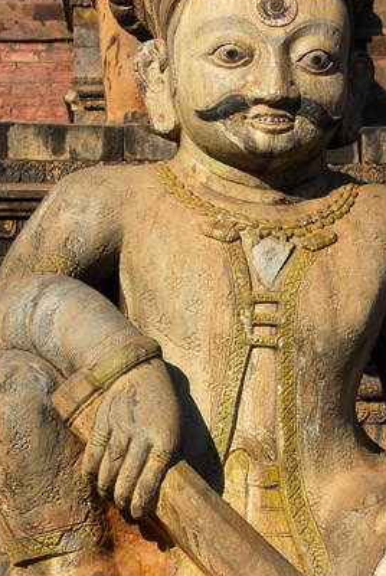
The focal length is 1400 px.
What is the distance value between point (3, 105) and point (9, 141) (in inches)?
232

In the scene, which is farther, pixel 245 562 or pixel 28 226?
pixel 28 226

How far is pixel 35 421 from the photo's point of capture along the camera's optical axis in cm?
366

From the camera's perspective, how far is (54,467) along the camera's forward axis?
12.2 feet

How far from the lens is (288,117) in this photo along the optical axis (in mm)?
4039

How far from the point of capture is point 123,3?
4581mm

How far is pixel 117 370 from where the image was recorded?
3.67 metres

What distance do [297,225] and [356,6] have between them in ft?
2.47

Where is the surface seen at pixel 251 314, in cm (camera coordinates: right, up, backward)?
(17, -8, -398)

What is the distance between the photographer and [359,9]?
441 centimetres

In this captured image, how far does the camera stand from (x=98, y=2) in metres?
8.07

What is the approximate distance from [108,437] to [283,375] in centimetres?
60

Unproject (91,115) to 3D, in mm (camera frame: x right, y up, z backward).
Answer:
(-632, 1071, -8722)

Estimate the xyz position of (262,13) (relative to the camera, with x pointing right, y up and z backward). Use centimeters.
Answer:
(20, 79, -403)

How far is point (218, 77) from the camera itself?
405 centimetres

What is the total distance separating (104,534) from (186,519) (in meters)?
0.36

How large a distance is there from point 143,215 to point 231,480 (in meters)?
0.83

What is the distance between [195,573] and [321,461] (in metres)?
0.49

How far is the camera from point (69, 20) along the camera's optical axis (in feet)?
34.1
